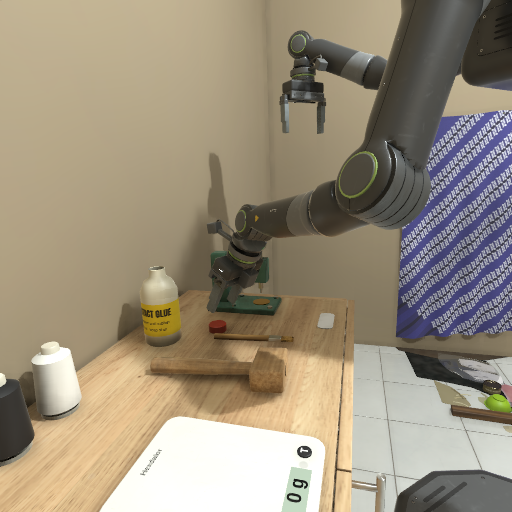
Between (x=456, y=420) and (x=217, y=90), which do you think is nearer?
(x=217, y=90)

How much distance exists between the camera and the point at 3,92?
524mm

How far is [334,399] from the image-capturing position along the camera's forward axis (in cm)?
56.5

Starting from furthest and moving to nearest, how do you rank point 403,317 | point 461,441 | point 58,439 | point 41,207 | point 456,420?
point 403,317 → point 456,420 → point 461,441 → point 41,207 → point 58,439

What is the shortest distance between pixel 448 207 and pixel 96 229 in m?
1.81

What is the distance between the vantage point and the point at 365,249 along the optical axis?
210.3 cm

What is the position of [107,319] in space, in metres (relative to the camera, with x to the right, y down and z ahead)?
(-0.313, 0.134, 0.759)

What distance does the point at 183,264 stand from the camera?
1090 millimetres

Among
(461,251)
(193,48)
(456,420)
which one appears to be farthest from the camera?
(461,251)

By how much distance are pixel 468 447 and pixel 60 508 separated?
4.974 feet

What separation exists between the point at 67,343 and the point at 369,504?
1099 millimetres

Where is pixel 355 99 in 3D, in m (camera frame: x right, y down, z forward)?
(0.535, -0.841, 1.935)

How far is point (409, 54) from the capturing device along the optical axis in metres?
0.42

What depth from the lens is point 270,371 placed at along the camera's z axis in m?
0.57

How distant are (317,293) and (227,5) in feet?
5.09

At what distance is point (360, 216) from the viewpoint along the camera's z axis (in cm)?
44.1

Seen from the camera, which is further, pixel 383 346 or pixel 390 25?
pixel 383 346

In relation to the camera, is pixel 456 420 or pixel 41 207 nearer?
pixel 41 207

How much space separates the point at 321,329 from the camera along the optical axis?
0.81 meters

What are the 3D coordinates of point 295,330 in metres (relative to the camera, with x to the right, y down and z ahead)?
(0.089, 0.168, 0.812)

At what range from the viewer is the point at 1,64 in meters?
0.52

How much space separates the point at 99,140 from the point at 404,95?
1.886 ft

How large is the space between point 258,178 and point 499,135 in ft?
4.00
